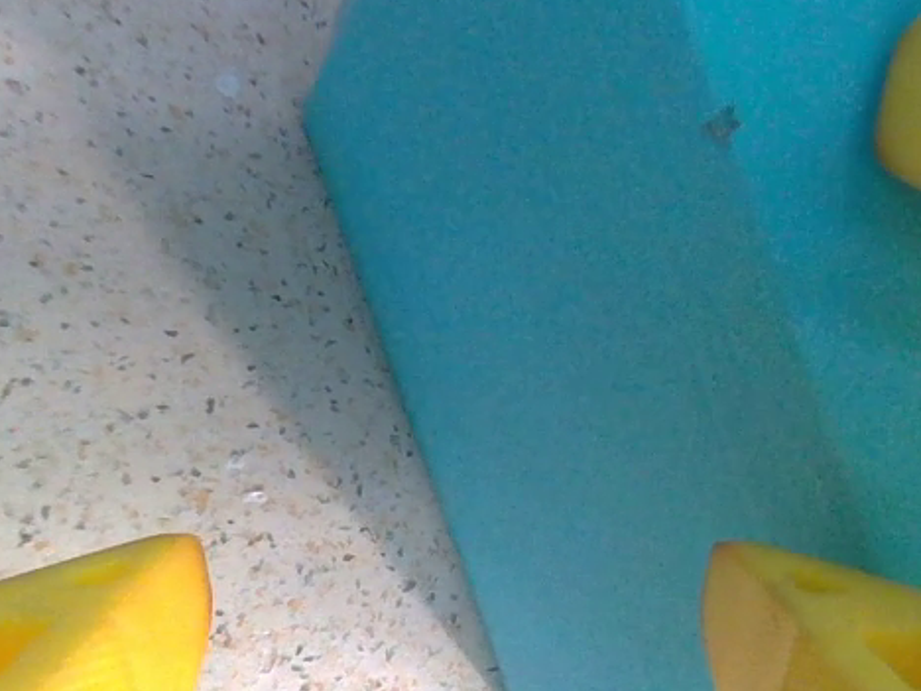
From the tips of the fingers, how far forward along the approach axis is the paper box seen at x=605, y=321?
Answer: 4.5 centimeters
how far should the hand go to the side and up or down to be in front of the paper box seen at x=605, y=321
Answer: Right 2.4 centimeters; up 1.2 centimeters
